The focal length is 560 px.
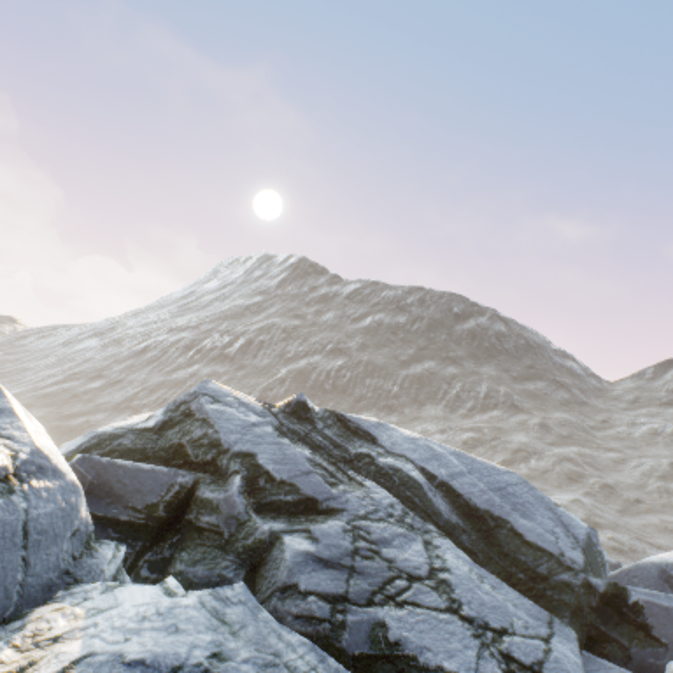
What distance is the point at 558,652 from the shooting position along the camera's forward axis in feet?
33.4

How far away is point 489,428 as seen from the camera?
234ft

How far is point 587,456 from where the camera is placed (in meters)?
66.0

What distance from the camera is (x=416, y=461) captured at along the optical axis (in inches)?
599

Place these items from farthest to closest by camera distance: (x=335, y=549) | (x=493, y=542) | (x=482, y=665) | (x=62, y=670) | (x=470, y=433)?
1. (x=470, y=433)
2. (x=493, y=542)
3. (x=335, y=549)
4. (x=482, y=665)
5. (x=62, y=670)

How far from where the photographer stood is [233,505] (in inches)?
475

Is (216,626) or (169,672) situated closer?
(169,672)

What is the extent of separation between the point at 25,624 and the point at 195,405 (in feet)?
26.6

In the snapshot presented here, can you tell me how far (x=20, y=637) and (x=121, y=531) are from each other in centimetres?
602

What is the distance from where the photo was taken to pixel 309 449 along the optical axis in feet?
48.9

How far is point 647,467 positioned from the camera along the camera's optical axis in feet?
206

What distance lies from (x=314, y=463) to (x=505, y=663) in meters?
5.92

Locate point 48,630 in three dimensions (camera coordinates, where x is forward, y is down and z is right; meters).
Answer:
(6.81, 3.64, -3.53)

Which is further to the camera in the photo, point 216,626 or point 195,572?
point 195,572

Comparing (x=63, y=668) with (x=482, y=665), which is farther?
(x=482, y=665)

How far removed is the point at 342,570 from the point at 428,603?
5.60 feet

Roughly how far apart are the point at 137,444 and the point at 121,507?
3.05 metres

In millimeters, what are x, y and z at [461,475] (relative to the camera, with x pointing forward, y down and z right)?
(15539, 3977, 3529)

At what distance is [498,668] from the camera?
9.43 metres

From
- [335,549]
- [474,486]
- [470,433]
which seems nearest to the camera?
[335,549]

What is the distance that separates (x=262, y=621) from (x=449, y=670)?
3.46 metres

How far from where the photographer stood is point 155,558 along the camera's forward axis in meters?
12.4

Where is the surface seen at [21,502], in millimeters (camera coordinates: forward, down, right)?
(7770, 2337, -4360)
